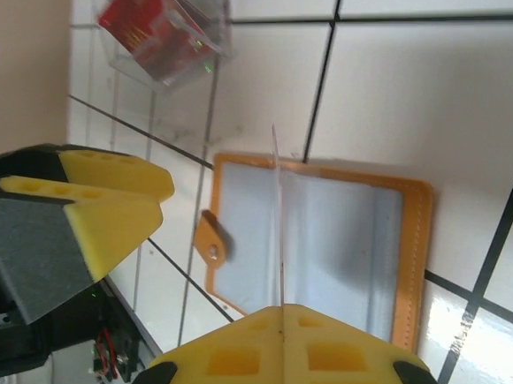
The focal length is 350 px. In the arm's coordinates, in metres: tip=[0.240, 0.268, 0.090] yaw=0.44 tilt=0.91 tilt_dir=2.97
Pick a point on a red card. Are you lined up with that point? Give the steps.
Red card: pixel (147, 21)
Where the gripper would land if lowered vertically: (411, 278)
Gap right in the image ≈ -0.161 m
Gap up in the image ≈ 0.155 m
Image right, in the arm's axes = (cos(yaw), sin(yaw)) = (cos(0.44), sin(0.44)) = (0.905, 0.426)
Image up, in the arm's axes = (-sin(yaw), cos(yaw)) = (-0.426, 0.905)
Move = gap right × image right + gap up × image up = -0.161 × (0.905, 0.426) + 0.155 × (-0.426, 0.905) = (-0.212, 0.072) m
Goal = tip + move = (0.240, 0.268) + (-0.212, 0.072) = (0.028, 0.340) m
Length of the move = √((-0.212)² + 0.072²) = 0.224 m
Lined up (within 0.02 m)? 0.224 ≥ 0.02, so no
